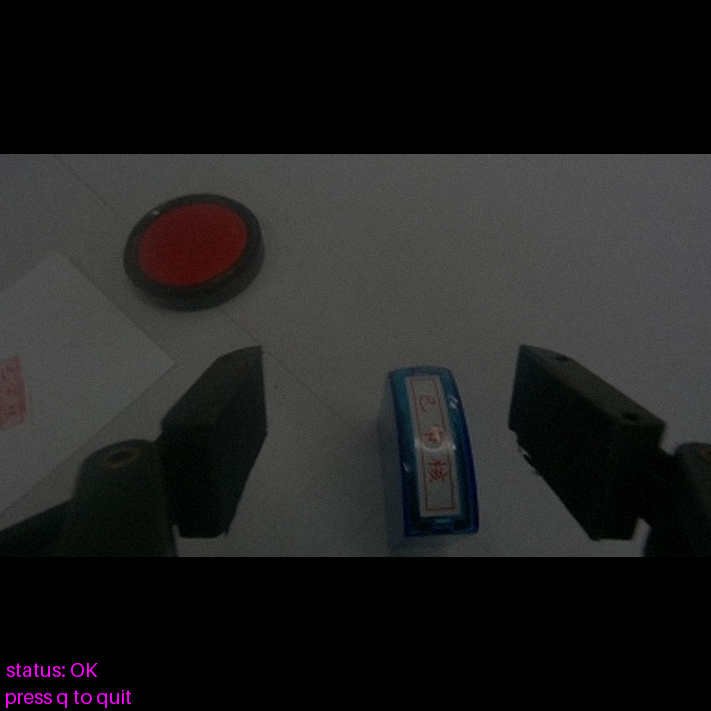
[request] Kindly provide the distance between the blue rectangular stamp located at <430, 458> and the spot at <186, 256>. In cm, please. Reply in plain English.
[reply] Looks like 15.7cm.
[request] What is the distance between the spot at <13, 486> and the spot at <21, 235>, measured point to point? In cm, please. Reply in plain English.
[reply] It comes to 14.4cm.
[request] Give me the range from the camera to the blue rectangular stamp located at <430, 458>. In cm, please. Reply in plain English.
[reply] Close to 10.4cm.
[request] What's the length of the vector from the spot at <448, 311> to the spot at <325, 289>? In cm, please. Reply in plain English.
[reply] Somewhere around 6.1cm.
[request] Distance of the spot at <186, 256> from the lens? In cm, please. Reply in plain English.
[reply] Around 19.6cm.
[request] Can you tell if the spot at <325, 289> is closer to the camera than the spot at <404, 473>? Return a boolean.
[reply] false
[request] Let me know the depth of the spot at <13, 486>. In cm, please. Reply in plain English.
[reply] Maybe 15.9cm.
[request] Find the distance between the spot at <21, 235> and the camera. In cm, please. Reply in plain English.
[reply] It's about 22.1cm away.
